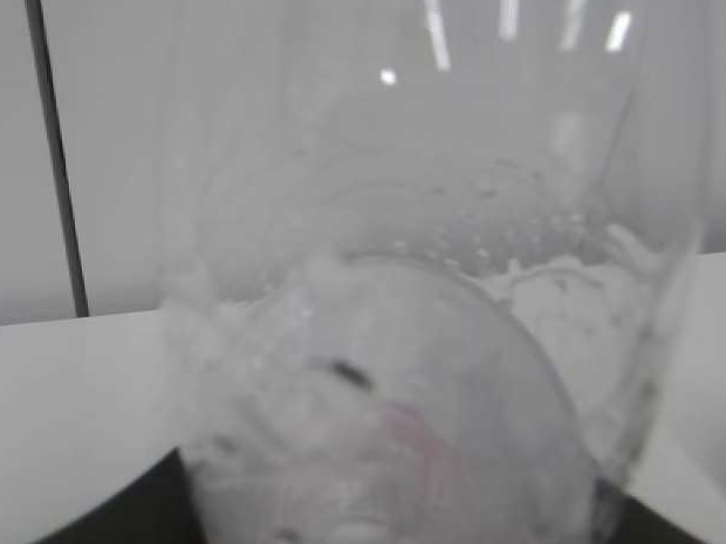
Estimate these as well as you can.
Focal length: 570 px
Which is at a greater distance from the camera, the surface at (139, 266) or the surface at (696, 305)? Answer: The surface at (696, 305)
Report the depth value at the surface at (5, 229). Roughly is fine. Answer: Around 12 inches
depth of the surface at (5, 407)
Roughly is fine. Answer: Around 10 inches
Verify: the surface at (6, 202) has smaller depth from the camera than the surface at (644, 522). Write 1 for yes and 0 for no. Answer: 0
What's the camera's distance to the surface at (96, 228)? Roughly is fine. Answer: Around 13 inches
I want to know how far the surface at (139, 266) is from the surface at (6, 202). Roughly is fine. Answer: Around 3 inches
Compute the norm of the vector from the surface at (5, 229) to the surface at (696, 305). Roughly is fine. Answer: Around 18 inches
